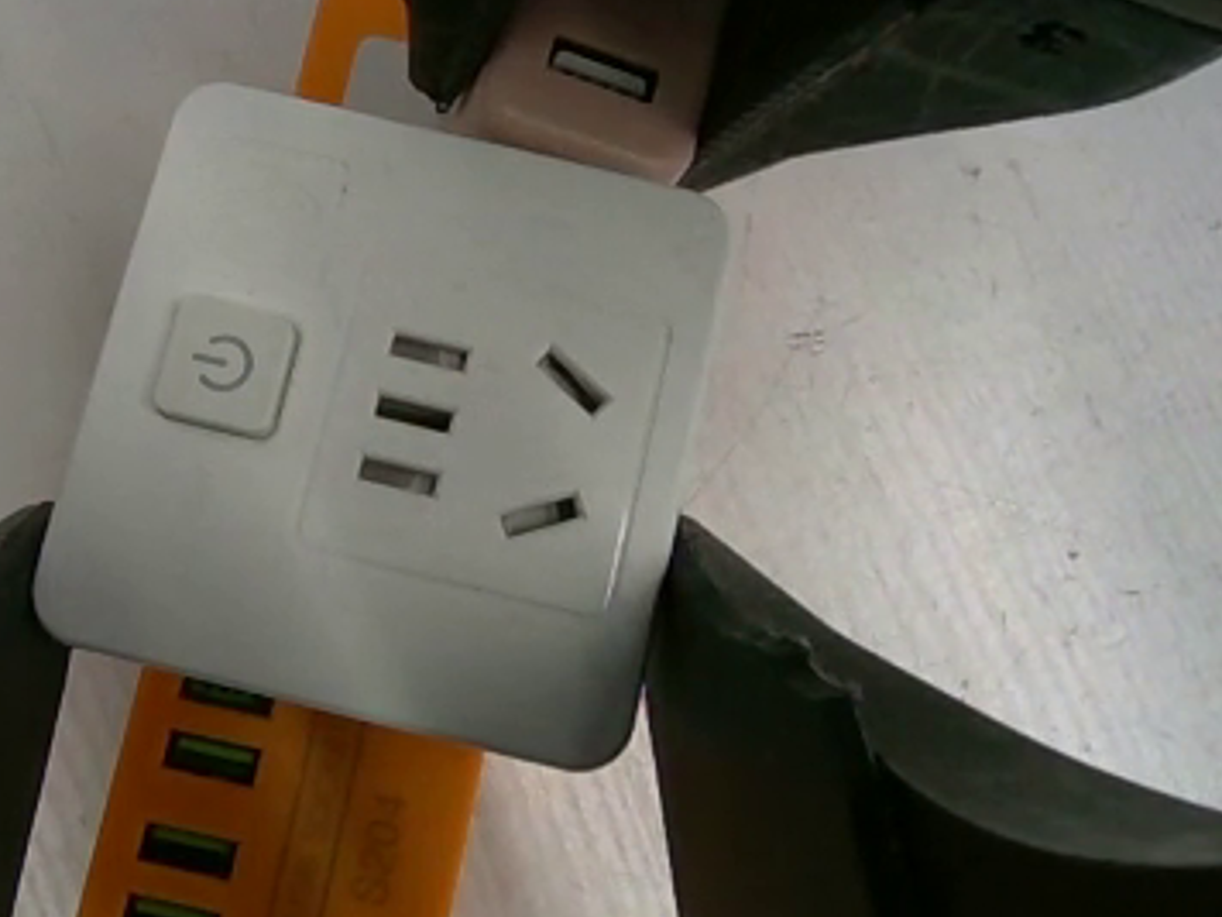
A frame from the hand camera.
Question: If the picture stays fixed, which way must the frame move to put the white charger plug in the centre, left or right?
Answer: left

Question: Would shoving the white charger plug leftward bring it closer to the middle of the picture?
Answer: no

